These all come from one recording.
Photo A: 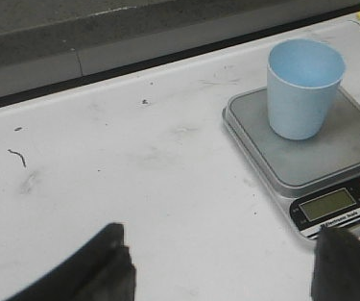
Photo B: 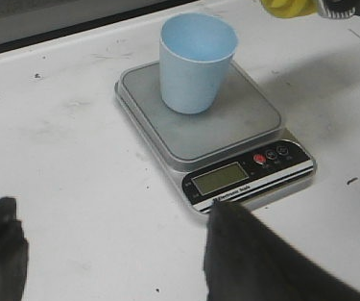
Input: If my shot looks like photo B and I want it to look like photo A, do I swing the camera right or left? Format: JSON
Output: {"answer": "left"}
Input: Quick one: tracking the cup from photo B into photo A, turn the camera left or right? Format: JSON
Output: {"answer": "right"}
